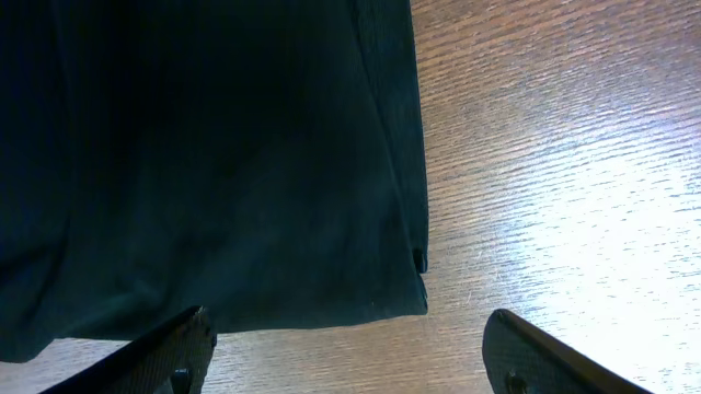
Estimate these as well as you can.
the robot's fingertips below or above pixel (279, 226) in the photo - Below
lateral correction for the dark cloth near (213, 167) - Left
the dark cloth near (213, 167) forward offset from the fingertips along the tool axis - 3 inches
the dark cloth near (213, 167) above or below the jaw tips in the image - Above
